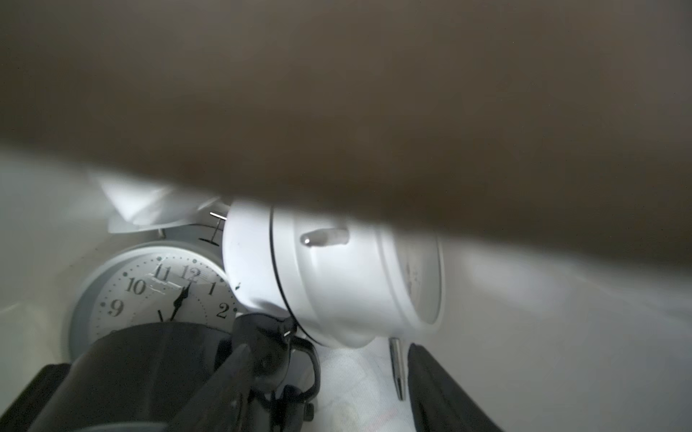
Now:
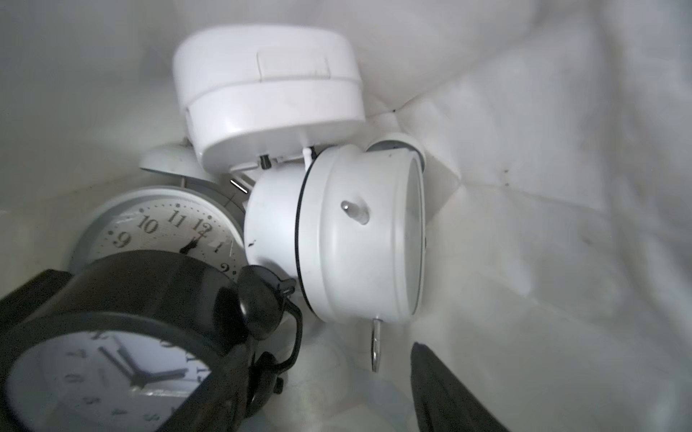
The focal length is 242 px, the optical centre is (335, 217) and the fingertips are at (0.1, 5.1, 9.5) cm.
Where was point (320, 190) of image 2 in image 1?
[289, 220]
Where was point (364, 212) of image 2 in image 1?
[341, 233]
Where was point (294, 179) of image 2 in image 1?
[260, 212]
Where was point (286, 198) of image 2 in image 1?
[258, 233]
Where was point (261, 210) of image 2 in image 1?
[237, 249]
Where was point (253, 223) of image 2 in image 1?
[233, 264]
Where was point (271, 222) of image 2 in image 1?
[251, 260]
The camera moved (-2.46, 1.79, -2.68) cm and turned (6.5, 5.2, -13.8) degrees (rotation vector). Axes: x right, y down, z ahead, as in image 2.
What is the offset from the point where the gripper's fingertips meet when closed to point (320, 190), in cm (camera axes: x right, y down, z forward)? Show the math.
Match in image 1: (289, 220)
Lens distortion: small
With the camera's turn undone = (289, 220) rotated by (-6.5, -5.2, 13.8) degrees = (263, 234)
Shift in x = 263 - 320 = -57 px
Pixels from centre = 263 - 335 = -72 px
Depth = (focal length * move right - pixels from centre * move ahead) / shift = (242 * (-2.46) - (-72) * (-2.68)) / (-57) = (-595.32 - 192.96) / (-57) = -788.28 / (-57) = 13.8 cm
Right of the camera = (x - centre x) * depth / focal length = (320 - 335) * 13.8 / 242 = -0.9 cm
Down from the camera = (y - centre y) * depth / focal length = (190 - 217) * 13.8 / 242 = -1.5 cm
Offset = (right, down, depth) - fingertips = (-0.9, -1.5, 13.8) - (0.1, 5.1, 9.5) = (-1.0, -6.6, 4.3) cm
Between the fingers? no
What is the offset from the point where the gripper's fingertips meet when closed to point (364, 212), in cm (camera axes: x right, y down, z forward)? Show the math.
Match in image 1: (341, 233)
Lens distortion: small
With the camera's turn undone = (341, 233) rotated by (-6.5, -5.2, 13.8) degrees = (312, 259)
Shift in x = 312 - 364 = -52 px
Pixels from centre = 312 - 335 = -23 px
Depth = (focal length * move right - pixels from centre * move ahead) / shift = (242 * (-2.46) - (-23) * (-2.68)) / (-52) = (-595.32 - 61.64) / (-52) = -656.96 / (-52) = 12.6 cm
Right of the camera = (x - centre x) * depth / focal length = (364 - 335) * 12.6 / 242 = 1.5 cm
Down from the camera = (y - centre y) * depth / focal length = (212 - 217) * 12.6 / 242 = -0.3 cm
Offset = (right, down, depth) - fingertips = (1.5, -0.3, 12.6) - (0.1, 5.1, 9.5) = (1.4, -5.4, 3.1) cm
Between the fingers? no
